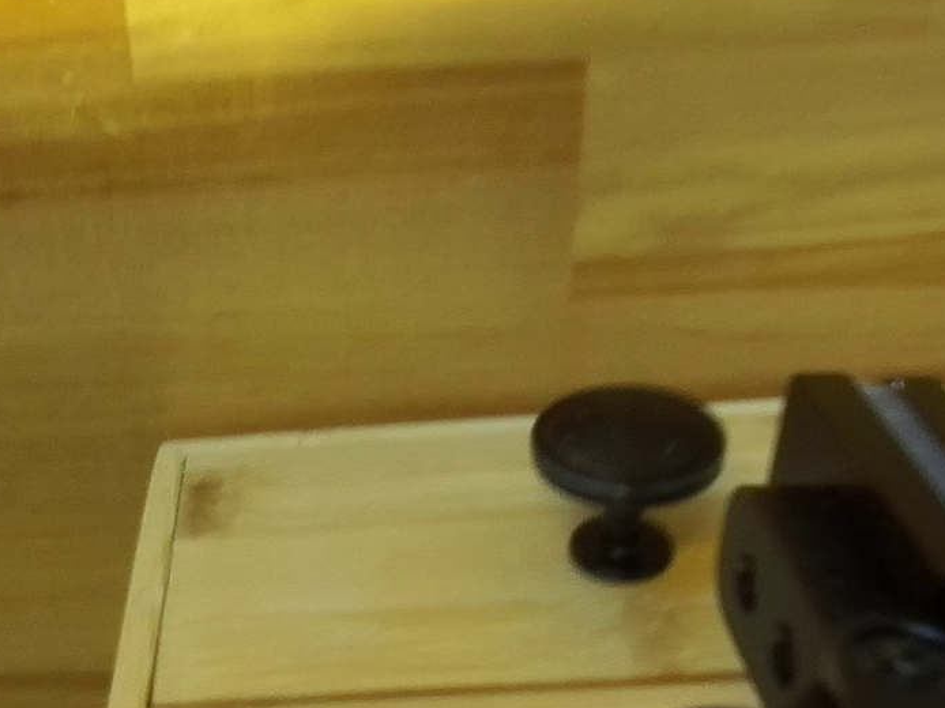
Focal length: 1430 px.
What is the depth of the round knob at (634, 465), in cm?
24.1
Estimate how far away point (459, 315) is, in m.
0.271
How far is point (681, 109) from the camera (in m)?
0.247
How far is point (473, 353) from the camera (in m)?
0.275
